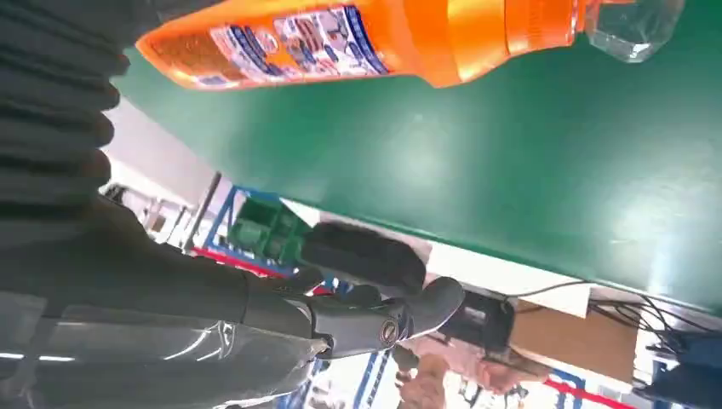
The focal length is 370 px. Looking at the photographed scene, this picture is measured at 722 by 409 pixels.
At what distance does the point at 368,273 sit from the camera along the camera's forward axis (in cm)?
86.6

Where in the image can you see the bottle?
[340,38]

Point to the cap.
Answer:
(631, 25)
